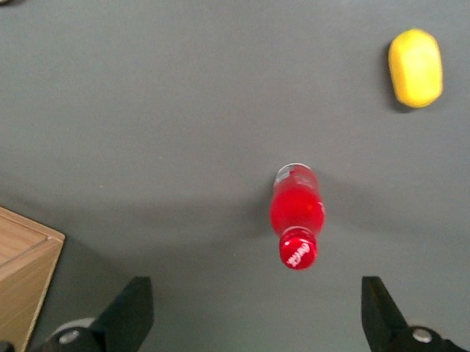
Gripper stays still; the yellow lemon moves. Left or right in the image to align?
left
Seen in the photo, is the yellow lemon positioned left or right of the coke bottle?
right
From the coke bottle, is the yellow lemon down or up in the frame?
up
